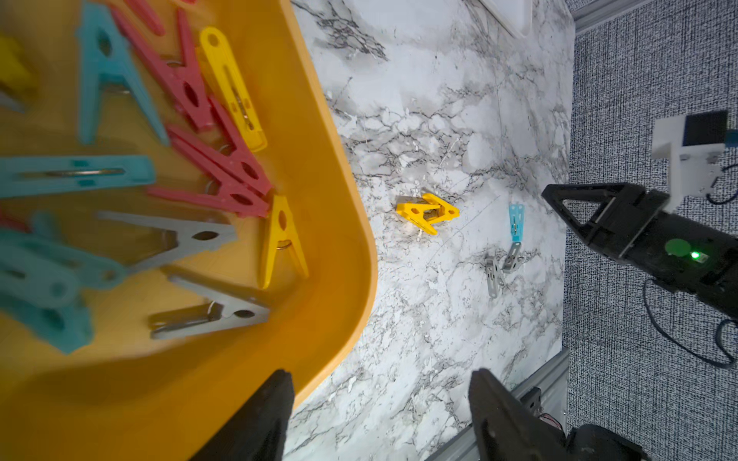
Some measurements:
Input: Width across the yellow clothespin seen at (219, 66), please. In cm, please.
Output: Roughly 1.5 centimetres.
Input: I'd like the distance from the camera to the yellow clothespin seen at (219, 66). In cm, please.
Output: The camera is 12.8 centimetres from the yellow clothespin seen at (219, 66).
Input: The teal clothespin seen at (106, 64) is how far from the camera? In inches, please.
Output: Approximately 4.3 inches.
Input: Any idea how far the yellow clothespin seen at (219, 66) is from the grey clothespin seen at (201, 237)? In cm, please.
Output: 8.1 centimetres or so.
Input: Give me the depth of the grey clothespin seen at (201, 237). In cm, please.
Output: 13.5 centimetres from the camera.
